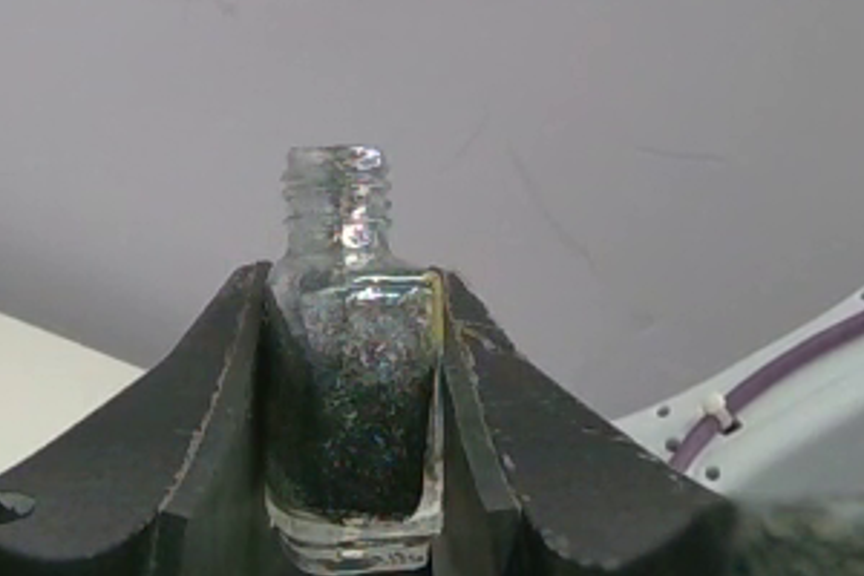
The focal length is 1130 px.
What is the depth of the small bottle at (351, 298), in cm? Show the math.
Physical size ~ 4.9 cm
Edges: (351, 148), (351, 571)
Apparent size = 571 - 148 = 423 px
Depth = focal length * physical size / apparent size = 1130 * 4.9 / 423 = 13.1 cm
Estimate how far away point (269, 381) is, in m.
0.13
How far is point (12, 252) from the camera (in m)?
0.95
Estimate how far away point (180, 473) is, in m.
0.08
